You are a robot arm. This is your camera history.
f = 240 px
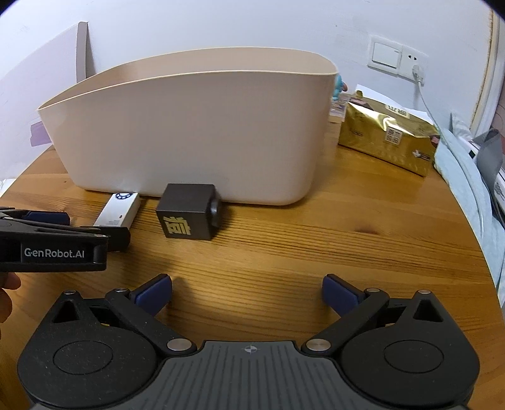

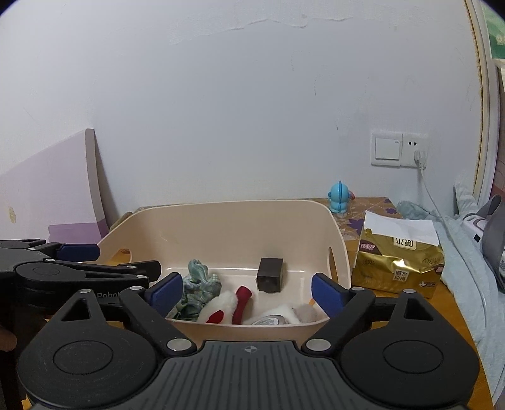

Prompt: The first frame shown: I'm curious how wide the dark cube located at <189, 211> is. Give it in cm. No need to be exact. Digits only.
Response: 5

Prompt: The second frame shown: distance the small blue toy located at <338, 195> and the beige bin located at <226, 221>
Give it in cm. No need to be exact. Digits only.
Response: 28

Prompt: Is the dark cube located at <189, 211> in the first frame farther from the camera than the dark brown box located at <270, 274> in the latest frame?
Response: no

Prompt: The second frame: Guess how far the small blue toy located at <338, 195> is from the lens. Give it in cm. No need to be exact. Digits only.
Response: 49

